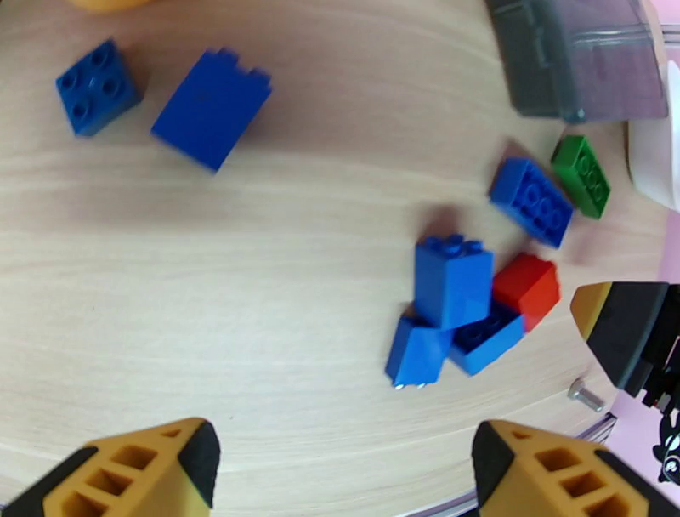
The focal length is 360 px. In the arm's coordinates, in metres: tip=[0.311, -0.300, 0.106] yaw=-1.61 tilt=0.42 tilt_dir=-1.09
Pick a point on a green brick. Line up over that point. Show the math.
Green brick: at (577, 167)
Where the gripper would land: (276, 313)
Error right in the picture ≈ 0.205 m
Error up in the picture ≈ 0.084 m
Picture right, in the arm's axes = (cos(yaw), sin(yaw)) = (cos(-1.61), sin(-1.61)) = (-0.039, -0.999)
Picture up, in the arm's axes = (-sin(yaw), cos(yaw)) = (0.999, -0.039)
Move = error right × picture right + error up × picture up = 0.205 × (-0.039, -0.999) + 0.084 × (0.999, -0.039) = (0.076, -0.208) m
Target = tip + move = (0.311, -0.300) + (0.076, -0.208) = (0.387, -0.508) m
Distance to move = √(0.076² + (-0.208)²) = 0.221 m
Lined up before moving (within 0.02 m)? 0.221 ≥ 0.02, so no
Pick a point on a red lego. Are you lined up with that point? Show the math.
Red lego: at (527, 286)
Where the gripper would land: (276, 313)
Error right in the picture ≈ 0.147 m
Error up in the picture ≈ 0.005 m
Picture right, in the arm's axes = (cos(yaw), sin(yaw)) = (cos(-1.61), sin(-1.61)) = (-0.039, -0.999)
Picture up, in the arm's axes = (-sin(yaw), cos(yaw)) = (0.999, -0.039)
Move = error right × picture right + error up × picture up = 0.147 × (-0.039, -0.999) + 0.005 × (0.999, -0.039) = (-0.001, -0.147) m
Target = tip + move = (0.311, -0.300) + (-0.001, -0.147) = (0.310, -0.447) m
Distance to move = √((-0.001)² + (-0.147)²) = 0.147 m
Lined up (within 0.02 m)? 0.147 ≥ 0.02, so no
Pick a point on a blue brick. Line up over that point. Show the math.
Blue brick: at (523, 192)
Where the gripper would land: (276, 313)
Error right in the picture ≈ 0.139 m
Error up in the picture ≈ 0.062 m
Picture right, in the arm's axes = (cos(yaw), sin(yaw)) = (cos(-1.61), sin(-1.61)) = (-0.039, -0.999)
Picture up, in the arm's axes = (-sin(yaw), cos(yaw)) = (0.999, -0.039)
Move = error right × picture right + error up × picture up = 0.139 × (-0.039, -0.999) + 0.062 × (0.999, -0.039) = (0.057, -0.141) m
Target = tip + move = (0.311, -0.300) + (0.057, -0.141) = (0.368, -0.441) m
Distance to move = √(0.057² + (-0.141)²) = 0.152 m
Lined up before moving (within 0.02 m)? 0.152 ≥ 0.02, so no
